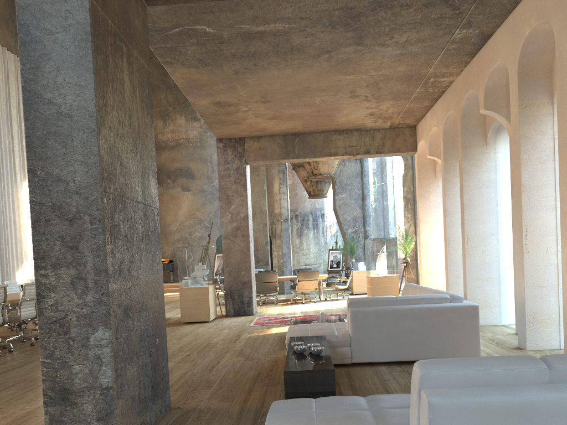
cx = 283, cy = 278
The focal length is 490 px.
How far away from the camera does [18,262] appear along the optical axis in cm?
1626

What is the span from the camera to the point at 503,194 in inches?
1165

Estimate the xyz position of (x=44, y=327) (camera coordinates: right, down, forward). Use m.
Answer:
(-1.43, 0.29, 2.90)

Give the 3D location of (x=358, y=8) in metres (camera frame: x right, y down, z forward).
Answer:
(0.81, -2.92, 5.25)

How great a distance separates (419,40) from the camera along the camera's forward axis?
6.12 m

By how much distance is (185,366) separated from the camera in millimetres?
5632

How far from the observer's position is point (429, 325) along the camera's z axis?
5.11 meters

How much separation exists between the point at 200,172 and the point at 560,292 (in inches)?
813

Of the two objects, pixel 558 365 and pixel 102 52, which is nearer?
pixel 558 365

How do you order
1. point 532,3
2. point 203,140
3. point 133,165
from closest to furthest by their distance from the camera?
1. point 133,165
2. point 532,3
3. point 203,140

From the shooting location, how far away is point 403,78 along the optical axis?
7.44 metres

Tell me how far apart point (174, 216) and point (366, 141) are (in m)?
15.5

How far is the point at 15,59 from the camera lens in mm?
16685

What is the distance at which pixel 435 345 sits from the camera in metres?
5.11

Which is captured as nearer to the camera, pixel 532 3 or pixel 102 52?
pixel 102 52

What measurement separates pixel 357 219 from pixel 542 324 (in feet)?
37.8

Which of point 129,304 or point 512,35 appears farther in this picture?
point 512,35

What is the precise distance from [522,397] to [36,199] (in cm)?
274

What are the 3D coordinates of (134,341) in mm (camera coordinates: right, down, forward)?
(-997, 426, 3264)

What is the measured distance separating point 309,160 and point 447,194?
10.9ft

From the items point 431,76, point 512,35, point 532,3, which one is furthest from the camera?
point 431,76

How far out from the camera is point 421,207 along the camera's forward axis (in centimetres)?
1039

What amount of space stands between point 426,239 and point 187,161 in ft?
53.7
